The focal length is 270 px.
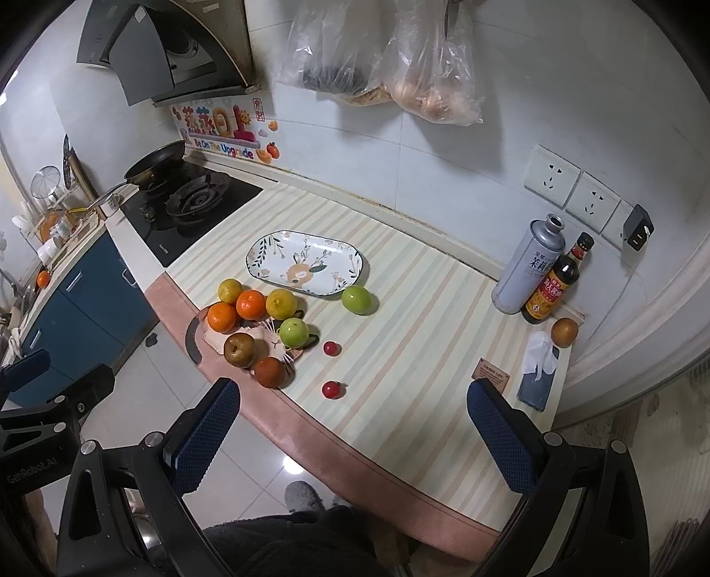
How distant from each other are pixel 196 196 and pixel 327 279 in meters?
0.611

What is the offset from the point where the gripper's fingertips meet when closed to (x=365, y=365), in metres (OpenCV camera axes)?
(0.021, 0.079, 0.361)

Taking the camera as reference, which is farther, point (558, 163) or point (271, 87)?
point (271, 87)

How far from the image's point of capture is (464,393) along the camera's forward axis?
453 mm

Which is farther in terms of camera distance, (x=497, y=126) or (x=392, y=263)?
(x=392, y=263)

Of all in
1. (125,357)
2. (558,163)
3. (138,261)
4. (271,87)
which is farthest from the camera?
(125,357)

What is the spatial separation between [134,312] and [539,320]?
71.54 inches

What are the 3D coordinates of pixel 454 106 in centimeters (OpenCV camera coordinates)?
(14.5, -28.0, 30.0)

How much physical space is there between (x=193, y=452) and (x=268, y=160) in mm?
927

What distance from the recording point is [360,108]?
1.575ft

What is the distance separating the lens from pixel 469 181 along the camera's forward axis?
0.469m

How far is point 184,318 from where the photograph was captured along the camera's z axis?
0.551 metres

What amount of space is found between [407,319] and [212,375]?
406 millimetres

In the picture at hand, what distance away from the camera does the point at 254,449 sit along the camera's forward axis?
1.060 m

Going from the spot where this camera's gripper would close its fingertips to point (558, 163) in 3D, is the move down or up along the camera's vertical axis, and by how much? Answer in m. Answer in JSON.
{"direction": "up", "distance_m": 0.267}

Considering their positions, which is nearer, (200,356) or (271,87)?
(200,356)

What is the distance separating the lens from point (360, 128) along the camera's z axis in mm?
526

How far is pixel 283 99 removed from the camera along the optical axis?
0.560 metres

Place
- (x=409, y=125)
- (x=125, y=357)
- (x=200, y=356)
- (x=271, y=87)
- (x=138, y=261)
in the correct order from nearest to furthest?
(x=409, y=125), (x=200, y=356), (x=271, y=87), (x=138, y=261), (x=125, y=357)

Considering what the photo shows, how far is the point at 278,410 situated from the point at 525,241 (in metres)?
0.533

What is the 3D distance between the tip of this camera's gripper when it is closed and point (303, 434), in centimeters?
35.6

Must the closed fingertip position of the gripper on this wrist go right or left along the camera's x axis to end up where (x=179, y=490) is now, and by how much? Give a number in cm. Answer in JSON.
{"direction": "left", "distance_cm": 5.8}

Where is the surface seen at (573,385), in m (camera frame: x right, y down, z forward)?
(0.516, 0.194, 0.467)

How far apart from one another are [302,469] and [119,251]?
114.2 centimetres

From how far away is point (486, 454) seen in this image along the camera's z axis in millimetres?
385

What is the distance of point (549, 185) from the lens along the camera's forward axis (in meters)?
0.357

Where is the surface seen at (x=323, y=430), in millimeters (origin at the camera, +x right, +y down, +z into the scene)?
(-50, 216, 425)
